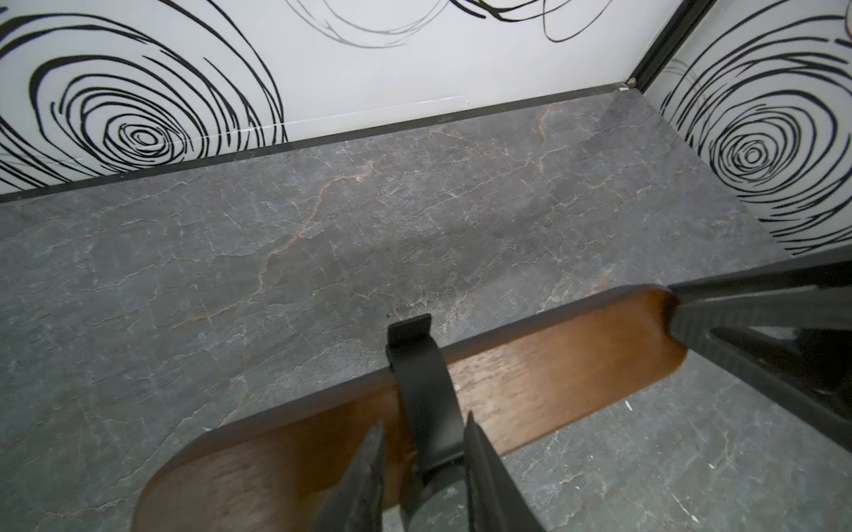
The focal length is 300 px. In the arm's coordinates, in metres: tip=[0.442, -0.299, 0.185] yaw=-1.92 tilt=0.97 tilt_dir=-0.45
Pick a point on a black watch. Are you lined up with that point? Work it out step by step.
Black watch: at (421, 382)
Spot straight below the gripper: (418, 437)
Gap right in the picture ≈ 0.001 m
Gap up in the picture ≈ 0.016 m
Picture right, in the arm's axes = (cos(yaw), sin(yaw)) = (cos(-1.92), sin(-1.92)) = (-0.342, -0.940)
Picture up, in the arm's axes = (-sin(yaw), cos(yaw)) = (0.940, -0.342)
Move = gap right × picture right + gap up × picture up = 0.001 × (-0.342, -0.940) + 0.016 × (0.940, -0.342) = (0.015, -0.006) m
Goal = tip + move = (0.442, -0.299) + (0.015, -0.006) = (0.457, -0.305) m
Distance to move = √(0.015² + (-0.006)²) = 0.016 m
Lined up (within 0.02 m)? 0.016 < 0.02, so yes
